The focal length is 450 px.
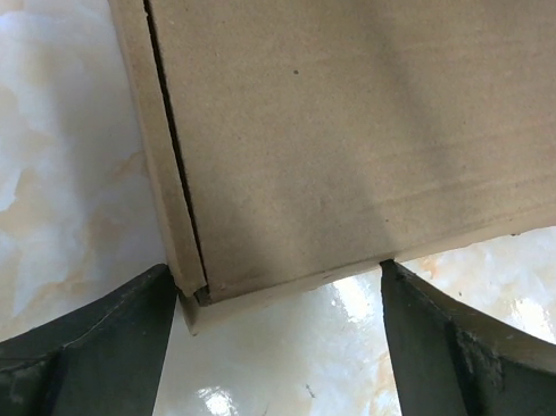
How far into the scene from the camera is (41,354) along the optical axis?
0.073 m

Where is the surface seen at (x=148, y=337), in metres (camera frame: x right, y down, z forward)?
(-0.035, 0.035, 0.120)

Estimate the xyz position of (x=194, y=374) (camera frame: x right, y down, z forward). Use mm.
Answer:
(-29, 59, 156)

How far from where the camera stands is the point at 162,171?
10.3cm

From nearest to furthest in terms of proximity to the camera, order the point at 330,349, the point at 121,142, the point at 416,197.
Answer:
the point at 416,197, the point at 121,142, the point at 330,349

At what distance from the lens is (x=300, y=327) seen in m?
0.169

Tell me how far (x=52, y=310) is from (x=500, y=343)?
0.420 feet

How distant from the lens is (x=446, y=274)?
0.631 ft

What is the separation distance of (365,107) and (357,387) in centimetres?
11.6

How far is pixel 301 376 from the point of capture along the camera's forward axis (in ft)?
0.557

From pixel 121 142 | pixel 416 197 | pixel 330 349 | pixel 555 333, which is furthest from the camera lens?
pixel 555 333

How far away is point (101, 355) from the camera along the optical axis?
89 mm

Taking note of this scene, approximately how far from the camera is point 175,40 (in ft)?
0.330

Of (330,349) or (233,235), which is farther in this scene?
(330,349)

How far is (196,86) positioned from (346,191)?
46 millimetres

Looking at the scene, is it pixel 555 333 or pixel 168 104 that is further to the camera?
pixel 555 333

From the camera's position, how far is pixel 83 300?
0.470 ft

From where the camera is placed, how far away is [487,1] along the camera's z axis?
131 mm

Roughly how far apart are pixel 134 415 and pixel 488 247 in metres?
0.162

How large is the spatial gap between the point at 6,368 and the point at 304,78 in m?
0.087

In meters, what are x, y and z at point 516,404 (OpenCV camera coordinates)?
(0.034, 0.028, 0.063)

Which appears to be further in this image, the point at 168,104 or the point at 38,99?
the point at 38,99

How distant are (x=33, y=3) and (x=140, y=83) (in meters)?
0.069
